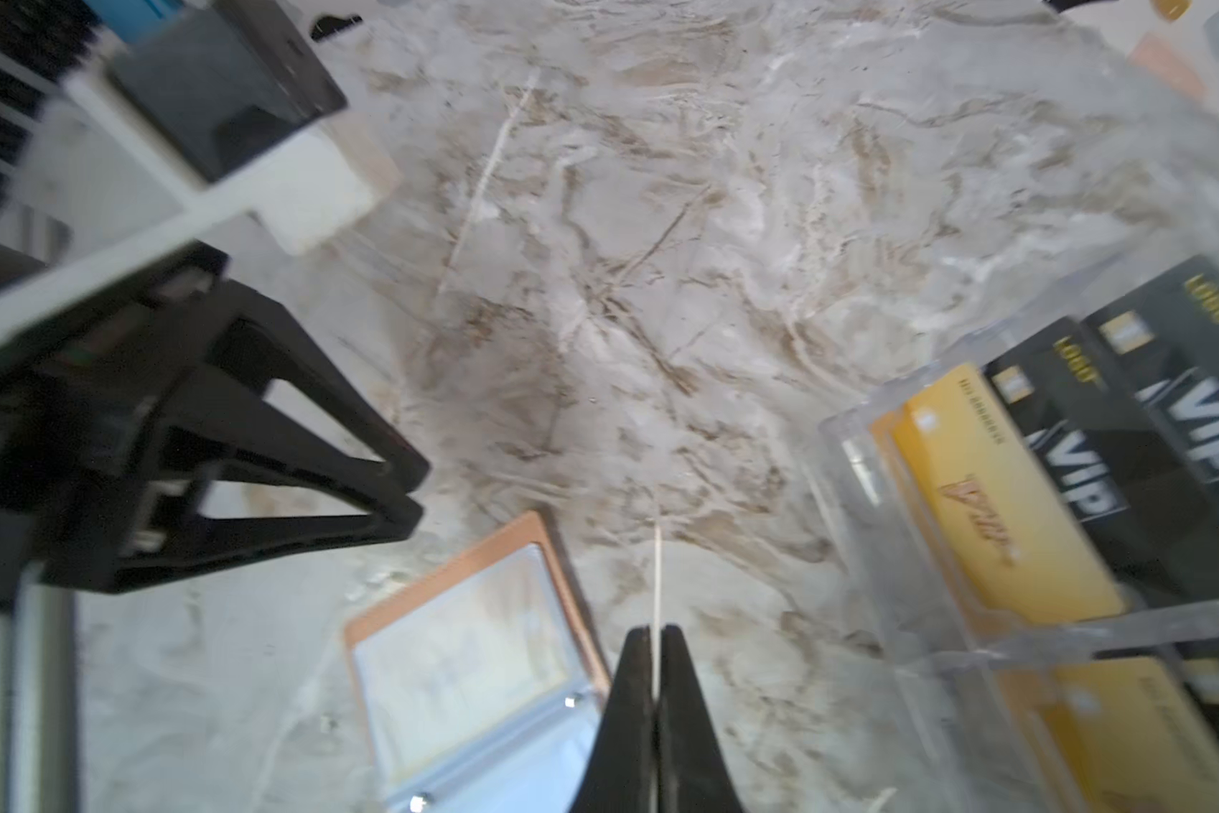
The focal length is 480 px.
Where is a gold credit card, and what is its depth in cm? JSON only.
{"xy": [1036, 572], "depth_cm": 17.2}
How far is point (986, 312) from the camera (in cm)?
26.7
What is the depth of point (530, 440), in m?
0.263
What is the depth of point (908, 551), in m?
0.224
